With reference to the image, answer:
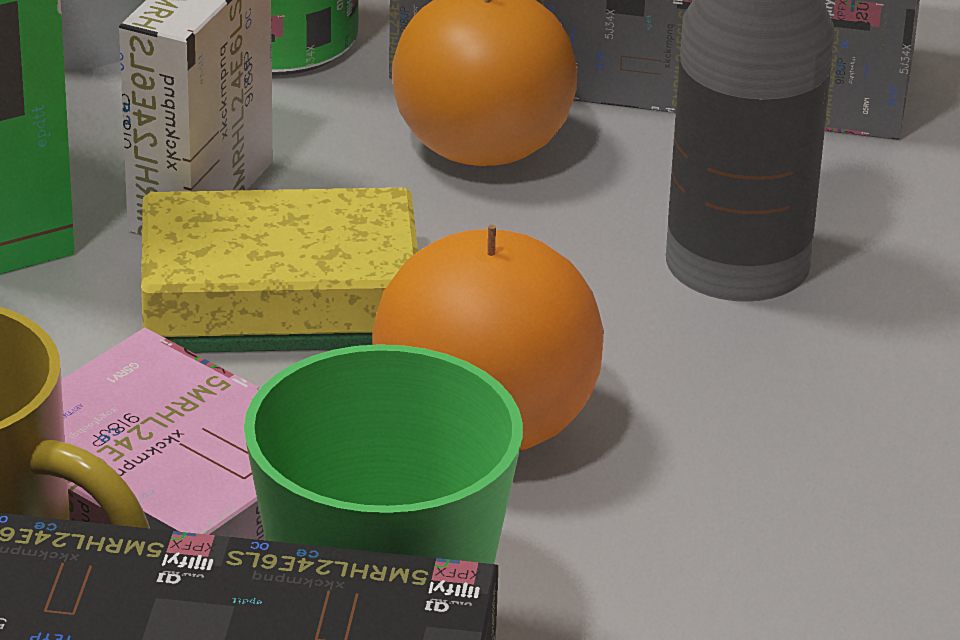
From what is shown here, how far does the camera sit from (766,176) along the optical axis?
108.4 cm

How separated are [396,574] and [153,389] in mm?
164

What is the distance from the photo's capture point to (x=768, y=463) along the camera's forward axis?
103.7 cm

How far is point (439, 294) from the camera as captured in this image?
1.00 m

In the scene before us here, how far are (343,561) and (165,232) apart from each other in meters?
0.24

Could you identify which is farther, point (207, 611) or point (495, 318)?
point (495, 318)

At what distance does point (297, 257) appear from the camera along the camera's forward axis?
107.9 centimetres

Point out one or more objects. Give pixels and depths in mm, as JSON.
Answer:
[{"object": "cup", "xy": [384, 453], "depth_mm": 954}]

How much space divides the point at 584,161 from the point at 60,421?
1.059ft

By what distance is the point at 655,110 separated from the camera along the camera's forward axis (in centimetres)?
121.6

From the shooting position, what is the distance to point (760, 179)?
108.4 centimetres

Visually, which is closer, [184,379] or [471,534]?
[471,534]

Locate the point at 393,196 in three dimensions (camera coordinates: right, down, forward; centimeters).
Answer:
(-3.0, -4.3, 111.1)

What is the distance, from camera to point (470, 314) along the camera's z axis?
0.99 meters

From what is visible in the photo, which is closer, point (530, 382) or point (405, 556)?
point (405, 556)

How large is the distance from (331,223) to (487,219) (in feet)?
0.25

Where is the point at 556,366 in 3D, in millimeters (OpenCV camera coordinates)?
(24, 15, 1000)

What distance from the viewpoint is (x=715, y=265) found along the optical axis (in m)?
1.11
